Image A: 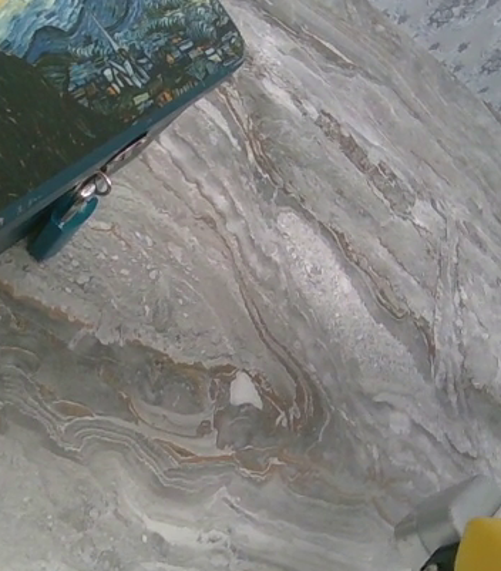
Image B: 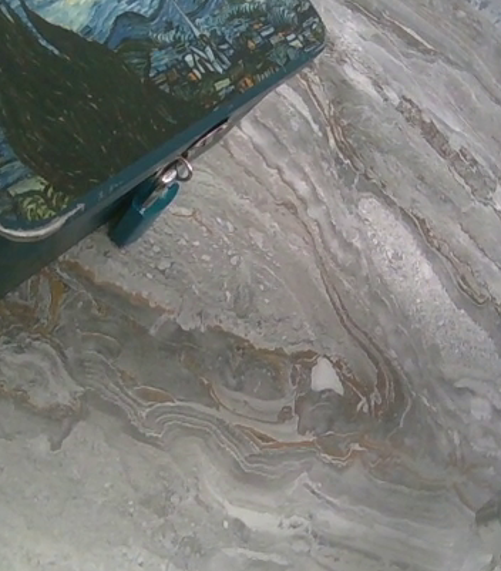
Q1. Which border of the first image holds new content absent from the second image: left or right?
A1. right

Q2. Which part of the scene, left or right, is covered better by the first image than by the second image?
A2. right

